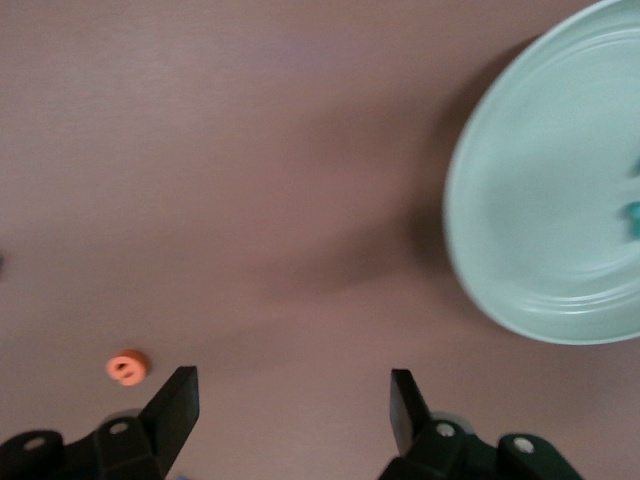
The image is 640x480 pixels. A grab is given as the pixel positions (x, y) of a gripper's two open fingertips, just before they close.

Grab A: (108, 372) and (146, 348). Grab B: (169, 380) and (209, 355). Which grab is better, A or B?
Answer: A

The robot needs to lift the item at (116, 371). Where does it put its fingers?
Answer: [[102, 347], [159, 380]]

